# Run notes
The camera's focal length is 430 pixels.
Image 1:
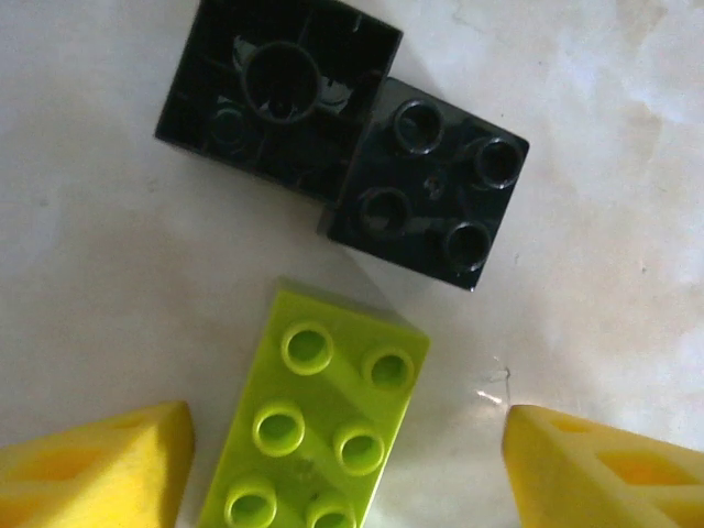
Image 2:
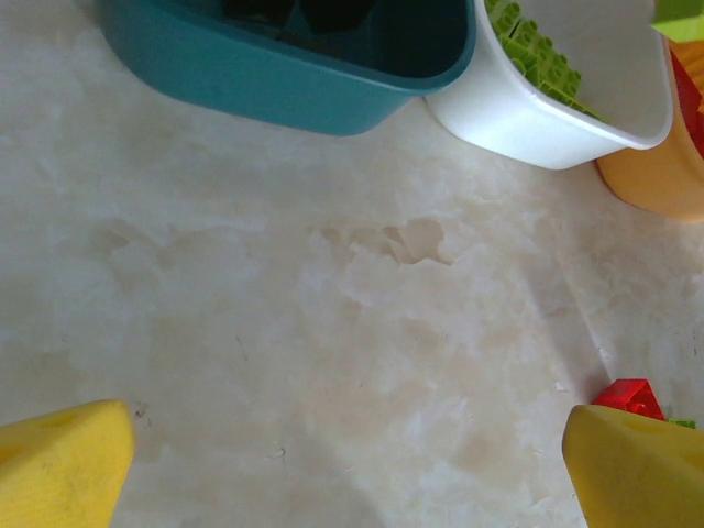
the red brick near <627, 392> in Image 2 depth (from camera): 25.9 centimeters
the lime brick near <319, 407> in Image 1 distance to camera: 8.1 centimeters
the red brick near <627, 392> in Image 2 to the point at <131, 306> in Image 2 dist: 27.6 centimeters
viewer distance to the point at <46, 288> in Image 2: 15.6 centimeters
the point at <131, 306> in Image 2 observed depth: 16.7 centimeters
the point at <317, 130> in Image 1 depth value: 7.3 centimeters
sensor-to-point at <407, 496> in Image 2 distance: 20.1 centimeters
